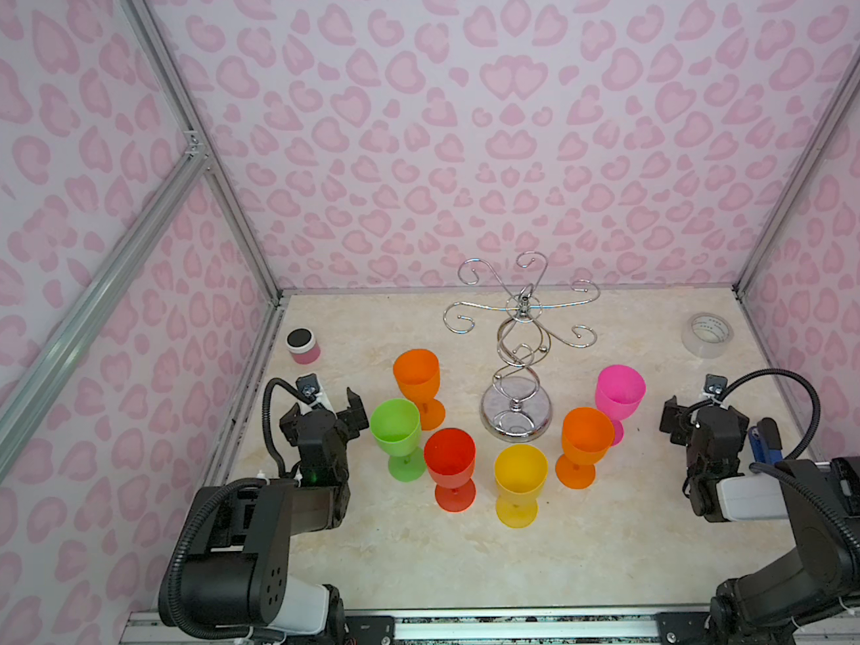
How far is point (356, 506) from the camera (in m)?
0.90
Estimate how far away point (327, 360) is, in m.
1.10
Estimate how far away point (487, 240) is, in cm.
115.6
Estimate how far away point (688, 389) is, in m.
1.04
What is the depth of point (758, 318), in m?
1.22
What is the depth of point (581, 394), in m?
1.03
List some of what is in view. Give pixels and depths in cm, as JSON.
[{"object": "magenta plastic wine glass", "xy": [619, 389], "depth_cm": 89.4}, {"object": "red plastic wine glass", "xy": [449, 454], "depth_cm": 80.0}, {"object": "yellow plastic wine glass", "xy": [521, 470], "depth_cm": 81.4}]
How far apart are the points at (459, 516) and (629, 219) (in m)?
0.73
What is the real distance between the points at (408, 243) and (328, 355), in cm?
31.8
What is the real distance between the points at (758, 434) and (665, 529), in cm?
27.8
